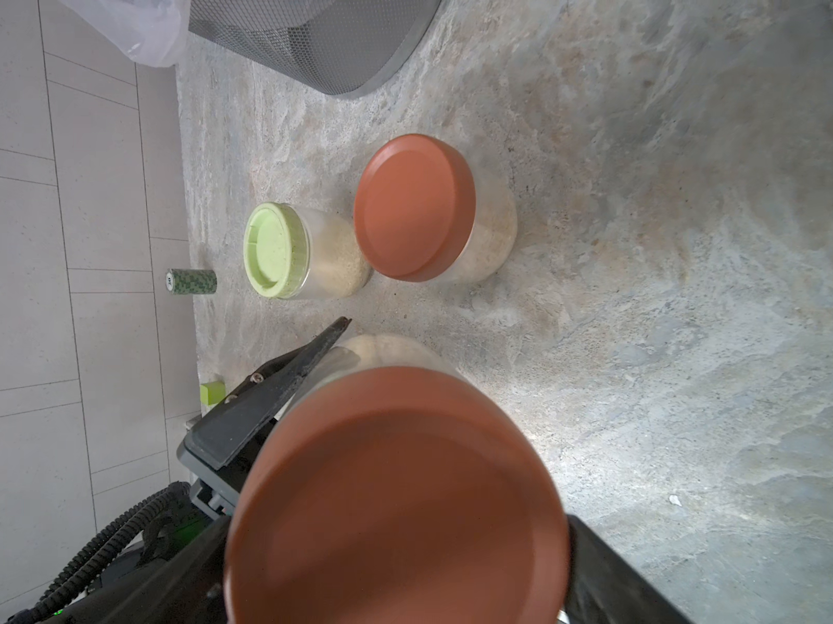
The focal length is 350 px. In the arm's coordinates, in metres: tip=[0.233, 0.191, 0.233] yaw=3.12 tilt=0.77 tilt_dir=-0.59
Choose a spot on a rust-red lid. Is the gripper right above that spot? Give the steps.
Rust-red lid: pixel (398, 518)
Where the gripper would land: (578, 382)
Error right in the picture ≈ 0.011 m (measured in the arm's xy plane; from this camera angle, the point appears left of the landing spot)
Error up in the picture ≈ 0.013 m (measured in the arm's xy plane; from this camera angle, the point appears below the landing spot)
Picture right, in the arm's axes = (cos(yaw), sin(yaw)) = (cos(3.12), sin(3.12)) = (-1.000, 0.022)
Picture up, in the arm's axes = (-sin(yaw), cos(yaw)) = (-0.022, -1.000)
Move = error right · picture right + error up · picture up = 0.011 · (-1.000, 0.022) + 0.013 · (-0.022, -1.000) = (-0.011, -0.013) m
Target = tip + move = (0.233, 0.191) + (-0.011, -0.013) = (0.222, 0.178) m
Distance to move = √((-0.011)² + (-0.013)²) = 0.017 m
Lined up (within 0.02 m)? 0.017 < 0.02, so yes
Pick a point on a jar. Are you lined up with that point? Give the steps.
Jar: pixel (436, 217)
Where the gripper would land: (578, 382)
Error right in the picture ≈ -0.057 m
Error up in the picture ≈ 0.104 m
Picture right, in the arm's axes = (cos(yaw), sin(yaw)) = (cos(3.12), sin(3.12)) = (-1.000, 0.022)
Picture up, in the arm's axes = (-sin(yaw), cos(yaw)) = (-0.022, -1.000)
Move = error right · picture right + error up · picture up = -0.057 · (-1.000, 0.022) + 0.104 · (-0.022, -1.000) = (0.055, -0.105) m
Target = tip + move = (0.233, 0.191) + (0.055, -0.105) = (0.288, 0.086) m
Distance to move = √(0.055² + (-0.105)²) = 0.119 m
Lined up (within 0.02 m)? 0.119 ≥ 0.02, so no
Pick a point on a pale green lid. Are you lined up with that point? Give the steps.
Pale green lid: pixel (277, 258)
Where the gripper would land: (578, 382)
Error right in the picture ≈ -0.236 m
Error up in the picture ≈ 0.093 m
Picture right, in the arm's axes = (cos(yaw), sin(yaw)) = (cos(3.12), sin(3.12)) = (-1.000, 0.022)
Picture up, in the arm's axes = (-sin(yaw), cos(yaw)) = (-0.022, -1.000)
Move = error right · picture right + error up · picture up = -0.236 · (-1.000, 0.022) + 0.093 · (-0.022, -1.000) = (0.234, -0.098) m
Target = tip + move = (0.233, 0.191) + (0.234, -0.098) = (0.467, 0.093) m
Distance to move = √(0.234² + (-0.098)²) = 0.254 m
Lined up (within 0.02 m)? 0.254 ≥ 0.02, so no
